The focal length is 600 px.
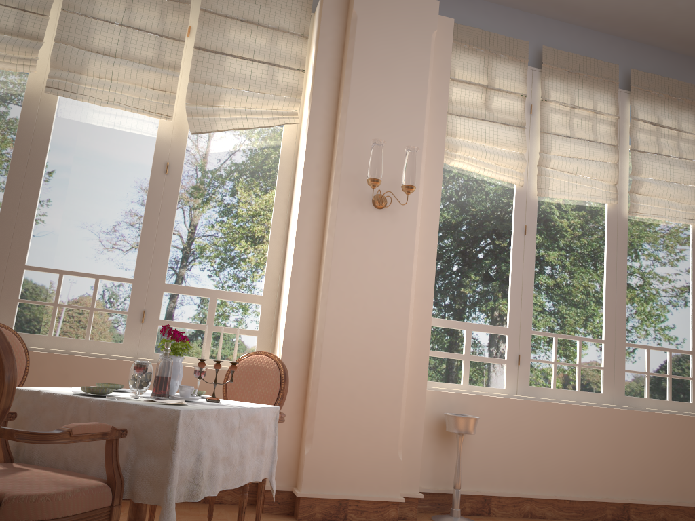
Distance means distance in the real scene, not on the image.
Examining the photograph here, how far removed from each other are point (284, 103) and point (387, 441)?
230 cm

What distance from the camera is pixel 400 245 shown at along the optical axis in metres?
3.83

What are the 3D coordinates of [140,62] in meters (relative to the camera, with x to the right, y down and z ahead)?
(-1.33, -1.33, 3.88)

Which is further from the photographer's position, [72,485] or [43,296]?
[43,296]

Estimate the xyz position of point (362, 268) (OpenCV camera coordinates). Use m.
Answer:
(0.09, 0.00, 3.74)

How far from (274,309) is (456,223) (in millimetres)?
1518

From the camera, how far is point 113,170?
155 inches

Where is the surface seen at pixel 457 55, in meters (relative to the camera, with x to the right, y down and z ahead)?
(0.86, -1.66, 4.69)

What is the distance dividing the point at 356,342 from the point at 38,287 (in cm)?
199

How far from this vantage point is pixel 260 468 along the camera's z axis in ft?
8.33

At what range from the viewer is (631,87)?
5084 mm

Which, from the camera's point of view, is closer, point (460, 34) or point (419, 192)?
point (419, 192)

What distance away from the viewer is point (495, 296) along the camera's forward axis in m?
4.52

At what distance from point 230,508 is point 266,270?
1.51m

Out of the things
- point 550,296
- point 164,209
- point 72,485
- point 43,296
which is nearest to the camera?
point 72,485

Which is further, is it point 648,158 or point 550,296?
point 648,158

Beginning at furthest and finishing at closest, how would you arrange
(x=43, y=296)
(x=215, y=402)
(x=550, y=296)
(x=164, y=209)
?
(x=550, y=296) > (x=164, y=209) > (x=43, y=296) > (x=215, y=402)

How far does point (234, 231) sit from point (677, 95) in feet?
13.0

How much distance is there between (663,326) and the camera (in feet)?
16.0

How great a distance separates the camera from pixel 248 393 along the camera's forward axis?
3313 millimetres

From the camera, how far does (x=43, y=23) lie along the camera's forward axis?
3.76 metres

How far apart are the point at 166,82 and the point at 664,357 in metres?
4.28

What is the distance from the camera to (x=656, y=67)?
17.6 ft
